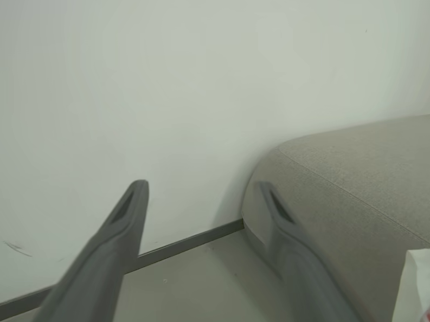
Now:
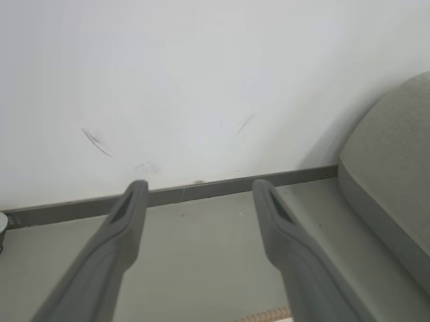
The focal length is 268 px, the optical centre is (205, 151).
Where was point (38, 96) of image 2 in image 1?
out of view
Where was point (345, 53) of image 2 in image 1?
[217, 140]
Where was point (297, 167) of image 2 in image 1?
[211, 226]
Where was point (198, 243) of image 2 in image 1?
[126, 317]
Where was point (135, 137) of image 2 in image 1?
[55, 236]
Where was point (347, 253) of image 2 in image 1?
[258, 296]
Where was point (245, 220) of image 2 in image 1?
[170, 285]
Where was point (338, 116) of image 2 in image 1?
[231, 182]
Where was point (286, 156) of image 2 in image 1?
[197, 221]
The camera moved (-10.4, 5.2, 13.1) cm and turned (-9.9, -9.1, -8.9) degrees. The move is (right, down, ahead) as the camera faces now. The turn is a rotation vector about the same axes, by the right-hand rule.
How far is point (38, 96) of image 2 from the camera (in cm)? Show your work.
Same point in image 1: out of view, so can't triangulate
Estimated depth ≈ 34.3 cm
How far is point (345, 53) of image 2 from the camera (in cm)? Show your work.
Same point in image 1: (217, 140)
Lens distortion: small
Corrected for the turn = (217, 140) rotated by (9.9, 9.1, 8.9) degrees = (266, 98)
Parallax in x = 266 - 345 = -79 px
Pixels from centre = 266 - 205 = 61 px
Depth = (focal length × move right - pixels from centre × move ahead) / parallax = (268 × (-10.4) - 61 × 13.1) / (-79) = (-2787.2 - 799.1) / (-79) = -3586.3 / (-79) = 45.4 cm
